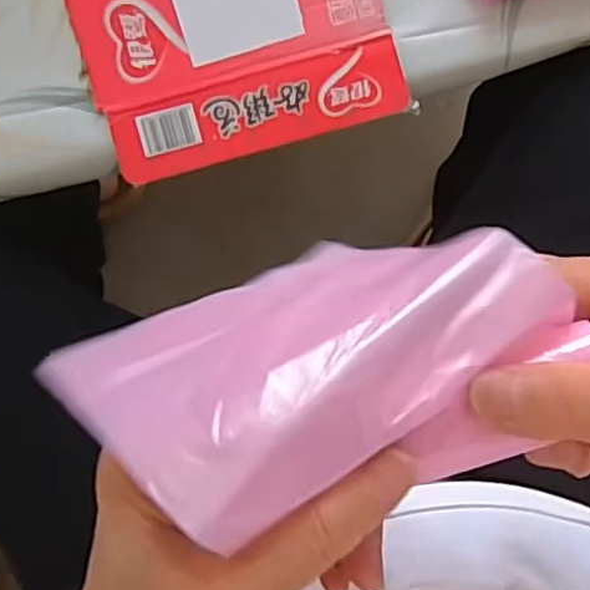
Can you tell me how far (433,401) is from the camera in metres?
0.201

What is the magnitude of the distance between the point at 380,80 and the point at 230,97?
0.100 meters

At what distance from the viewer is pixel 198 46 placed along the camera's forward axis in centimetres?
47.7

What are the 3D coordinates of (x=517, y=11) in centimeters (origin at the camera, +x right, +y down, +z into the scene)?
(15.2, -19.4, 46.4)

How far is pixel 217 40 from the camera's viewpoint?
1.564 ft

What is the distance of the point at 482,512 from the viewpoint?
34.1 cm

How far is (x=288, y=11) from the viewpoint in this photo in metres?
0.471

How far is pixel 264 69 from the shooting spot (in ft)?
1.562

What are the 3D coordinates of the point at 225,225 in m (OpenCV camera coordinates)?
(-0.082, -0.091, 0.919)

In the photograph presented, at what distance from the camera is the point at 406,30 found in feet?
1.532

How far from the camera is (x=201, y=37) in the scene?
0.476 m

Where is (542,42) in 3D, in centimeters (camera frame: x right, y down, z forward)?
(17.0, -17.4, 46.9)

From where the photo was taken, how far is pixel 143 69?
478 millimetres

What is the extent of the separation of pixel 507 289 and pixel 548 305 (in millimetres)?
16

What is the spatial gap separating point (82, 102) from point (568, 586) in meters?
0.400
